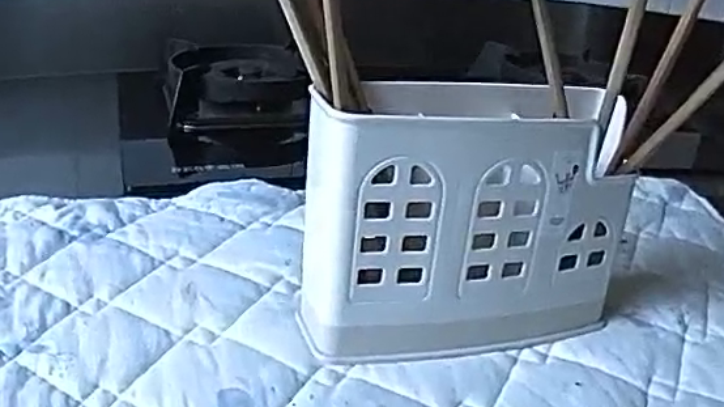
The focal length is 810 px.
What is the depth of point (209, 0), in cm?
104.4
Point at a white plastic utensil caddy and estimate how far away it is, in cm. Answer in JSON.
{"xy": [459, 216], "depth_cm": 42.5}
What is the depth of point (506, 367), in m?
0.47
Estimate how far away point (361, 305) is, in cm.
43.9
